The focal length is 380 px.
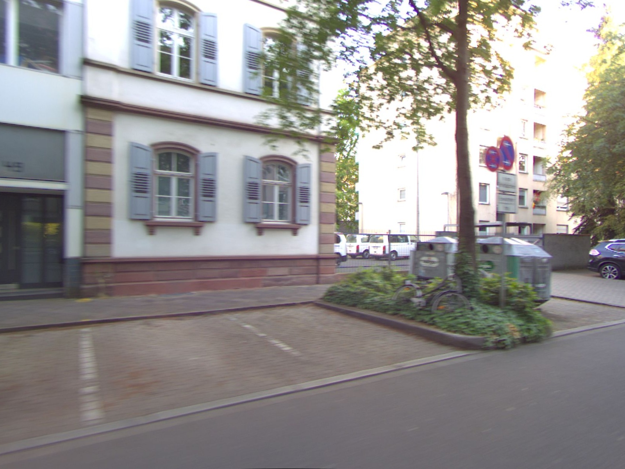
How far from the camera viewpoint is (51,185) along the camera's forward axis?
27.4ft

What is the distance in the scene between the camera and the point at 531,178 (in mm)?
34293

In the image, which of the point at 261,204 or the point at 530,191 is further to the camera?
the point at 530,191

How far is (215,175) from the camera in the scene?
10.4 m

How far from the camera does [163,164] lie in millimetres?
10372

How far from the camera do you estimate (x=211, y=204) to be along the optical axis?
10292mm

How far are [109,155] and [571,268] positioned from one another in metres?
21.1

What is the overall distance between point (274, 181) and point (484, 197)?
24394mm

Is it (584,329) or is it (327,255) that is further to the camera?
(327,255)

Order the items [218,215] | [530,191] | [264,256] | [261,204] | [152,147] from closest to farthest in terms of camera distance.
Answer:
[152,147] < [218,215] < [264,256] < [261,204] < [530,191]

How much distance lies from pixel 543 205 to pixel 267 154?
3251cm

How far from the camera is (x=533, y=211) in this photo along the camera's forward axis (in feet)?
113

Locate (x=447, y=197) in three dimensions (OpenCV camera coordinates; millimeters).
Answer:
(9967, -2661, 29262)

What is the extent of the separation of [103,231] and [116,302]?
1816 millimetres

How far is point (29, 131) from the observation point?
816 centimetres

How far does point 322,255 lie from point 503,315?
6.49 meters

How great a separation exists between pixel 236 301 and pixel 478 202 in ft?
86.6

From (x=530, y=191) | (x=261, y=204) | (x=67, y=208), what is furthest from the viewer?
(x=530, y=191)

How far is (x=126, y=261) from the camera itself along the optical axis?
9138 mm

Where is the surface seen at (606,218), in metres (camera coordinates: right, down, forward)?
(20.74, -1.09, 28.49)

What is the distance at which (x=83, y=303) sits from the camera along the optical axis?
25.8 feet

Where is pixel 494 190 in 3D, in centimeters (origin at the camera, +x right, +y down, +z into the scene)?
(303, -71, 662)

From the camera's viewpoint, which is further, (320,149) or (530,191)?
(530,191)
